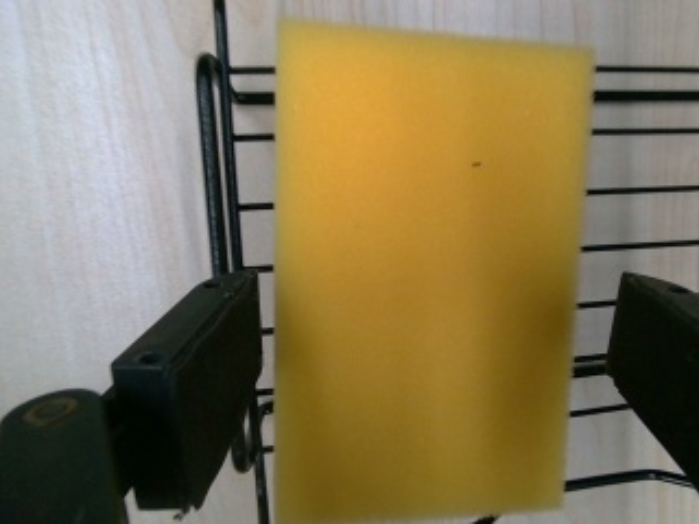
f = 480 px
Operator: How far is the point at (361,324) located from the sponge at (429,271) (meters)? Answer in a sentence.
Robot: The vector from the point at (361,324) to the sponge at (429,271) has a length of 0.019 m.
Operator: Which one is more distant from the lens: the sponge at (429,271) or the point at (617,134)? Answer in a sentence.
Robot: Checking the sponge at (429,271) against the point at (617,134), the farther from the camera turns out to be the point at (617,134).
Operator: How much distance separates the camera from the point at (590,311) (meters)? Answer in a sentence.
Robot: The range from the camera to the point at (590,311) is 0.183 m.
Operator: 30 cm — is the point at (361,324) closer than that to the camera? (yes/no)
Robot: Yes.
